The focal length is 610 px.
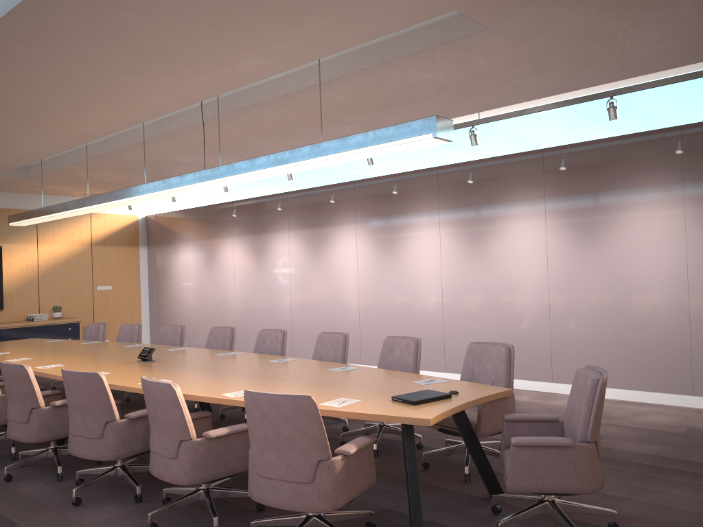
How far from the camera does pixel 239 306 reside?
11568 mm

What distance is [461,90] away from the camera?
5.20 m

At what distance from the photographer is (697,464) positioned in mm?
4703

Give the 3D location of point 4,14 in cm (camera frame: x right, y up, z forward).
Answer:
(-195, 140, 343)

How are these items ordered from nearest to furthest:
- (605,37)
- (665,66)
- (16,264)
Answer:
(605,37)
(665,66)
(16,264)

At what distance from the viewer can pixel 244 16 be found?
140 inches

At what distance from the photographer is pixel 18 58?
13.4 feet

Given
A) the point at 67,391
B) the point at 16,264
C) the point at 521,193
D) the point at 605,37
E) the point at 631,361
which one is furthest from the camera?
the point at 16,264

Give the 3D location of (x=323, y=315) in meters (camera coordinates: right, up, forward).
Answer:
(-0.46, -0.87, 10.12)

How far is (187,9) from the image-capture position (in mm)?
3444

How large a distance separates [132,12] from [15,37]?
873mm

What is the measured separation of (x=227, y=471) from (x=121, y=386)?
4.87 feet

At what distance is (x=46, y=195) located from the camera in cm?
1211

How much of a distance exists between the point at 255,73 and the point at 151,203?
395 inches

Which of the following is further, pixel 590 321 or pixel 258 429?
pixel 590 321

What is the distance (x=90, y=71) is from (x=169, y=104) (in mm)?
946

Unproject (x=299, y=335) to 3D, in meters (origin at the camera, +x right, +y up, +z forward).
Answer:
(-0.89, -1.25, 10.51)

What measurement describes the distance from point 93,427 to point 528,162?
5.85 m

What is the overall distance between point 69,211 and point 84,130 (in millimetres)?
1430

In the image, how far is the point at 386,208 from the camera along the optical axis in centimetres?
923

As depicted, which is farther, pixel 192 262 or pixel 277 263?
pixel 192 262

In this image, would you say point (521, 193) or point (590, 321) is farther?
point (521, 193)

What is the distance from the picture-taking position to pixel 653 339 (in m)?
6.77
